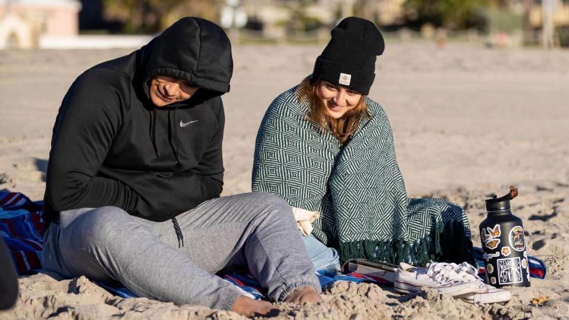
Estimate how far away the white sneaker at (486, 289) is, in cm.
722.3
